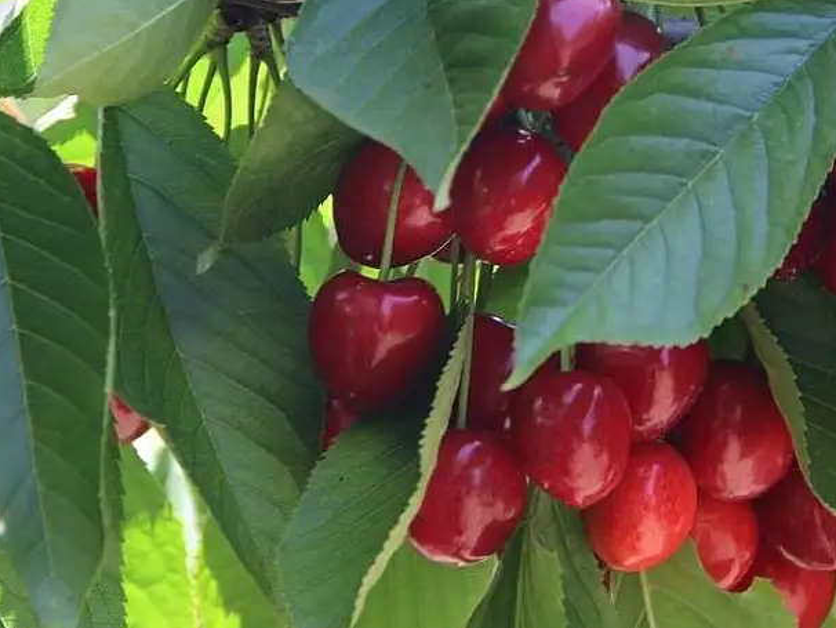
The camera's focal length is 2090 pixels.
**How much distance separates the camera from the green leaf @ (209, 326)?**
35.5 centimetres

